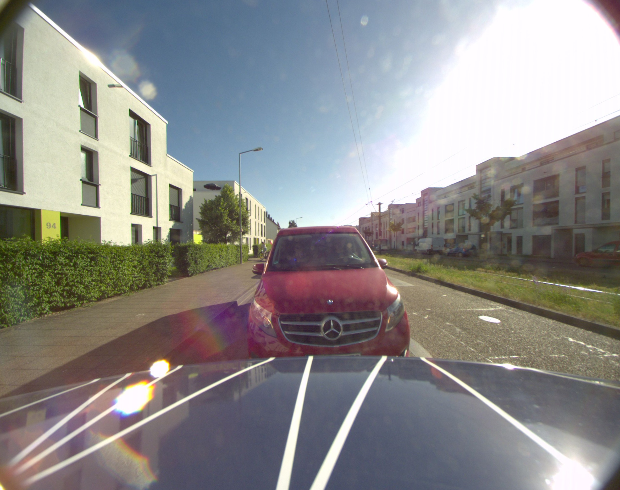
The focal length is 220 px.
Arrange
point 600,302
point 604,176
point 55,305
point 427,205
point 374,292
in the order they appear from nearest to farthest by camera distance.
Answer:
point 374,292 < point 55,305 < point 600,302 < point 604,176 < point 427,205

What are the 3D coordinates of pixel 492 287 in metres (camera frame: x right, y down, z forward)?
(5.96, 1.31, 7.14)

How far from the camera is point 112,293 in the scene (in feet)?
19.5

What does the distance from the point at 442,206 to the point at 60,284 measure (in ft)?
157

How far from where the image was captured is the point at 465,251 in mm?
24700

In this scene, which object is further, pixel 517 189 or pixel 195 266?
pixel 517 189

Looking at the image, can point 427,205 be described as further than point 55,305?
Yes

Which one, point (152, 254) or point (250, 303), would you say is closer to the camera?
point (250, 303)

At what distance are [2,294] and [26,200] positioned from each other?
209 inches

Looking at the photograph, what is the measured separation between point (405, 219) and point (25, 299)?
6395cm

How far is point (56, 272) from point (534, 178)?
1465 inches

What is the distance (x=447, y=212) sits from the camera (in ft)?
131

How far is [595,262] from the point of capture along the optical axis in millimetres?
13543

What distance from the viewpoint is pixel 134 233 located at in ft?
37.0

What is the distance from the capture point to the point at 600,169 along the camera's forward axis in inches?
746

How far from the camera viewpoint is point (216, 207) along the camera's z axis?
55.7ft

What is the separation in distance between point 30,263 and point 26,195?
16.6 ft

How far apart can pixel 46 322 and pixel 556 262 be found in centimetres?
2814

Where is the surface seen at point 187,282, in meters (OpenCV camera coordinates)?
(-5.02, 1.44, 8.85)

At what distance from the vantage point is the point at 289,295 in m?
2.52

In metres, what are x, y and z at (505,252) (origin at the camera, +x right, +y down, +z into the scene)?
(26.35, 0.63, 29.56)

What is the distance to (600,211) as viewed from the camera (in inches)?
746

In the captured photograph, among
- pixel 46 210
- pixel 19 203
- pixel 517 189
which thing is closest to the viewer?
pixel 19 203
